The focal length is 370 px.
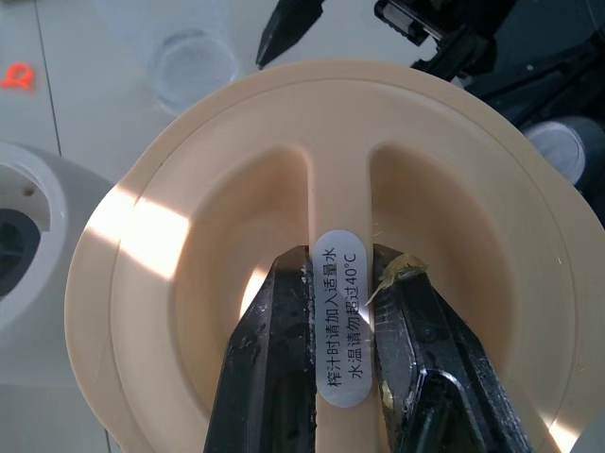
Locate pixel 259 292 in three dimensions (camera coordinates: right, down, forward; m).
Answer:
(-0.008, 0.013, 0.075)

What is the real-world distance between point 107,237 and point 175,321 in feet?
0.096

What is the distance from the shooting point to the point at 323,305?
82mm

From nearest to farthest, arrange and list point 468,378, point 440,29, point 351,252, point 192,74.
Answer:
point 468,378, point 351,252, point 440,29, point 192,74

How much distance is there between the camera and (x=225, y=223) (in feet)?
0.356

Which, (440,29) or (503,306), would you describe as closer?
(503,306)

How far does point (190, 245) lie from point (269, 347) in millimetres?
46

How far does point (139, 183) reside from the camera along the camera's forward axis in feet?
0.336

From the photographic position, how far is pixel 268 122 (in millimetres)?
104

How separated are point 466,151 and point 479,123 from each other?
0.010 m

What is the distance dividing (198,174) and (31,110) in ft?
1.210

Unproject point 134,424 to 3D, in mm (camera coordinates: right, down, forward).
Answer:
(-40, 48, 89)

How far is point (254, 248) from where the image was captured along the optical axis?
0.394 feet

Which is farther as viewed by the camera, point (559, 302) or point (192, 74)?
point (192, 74)

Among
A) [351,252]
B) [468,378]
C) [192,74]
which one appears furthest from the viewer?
[192,74]

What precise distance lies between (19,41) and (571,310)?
0.522 m

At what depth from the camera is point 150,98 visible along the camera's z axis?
1.187ft

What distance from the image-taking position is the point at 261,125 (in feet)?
0.342

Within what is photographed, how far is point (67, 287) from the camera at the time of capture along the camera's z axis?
0.315 ft

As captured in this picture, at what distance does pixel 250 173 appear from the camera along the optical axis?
0.103 meters

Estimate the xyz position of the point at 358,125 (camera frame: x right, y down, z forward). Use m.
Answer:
(0.016, -0.028, 0.102)

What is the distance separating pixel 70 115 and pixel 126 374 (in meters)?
0.358

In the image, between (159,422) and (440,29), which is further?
(440,29)
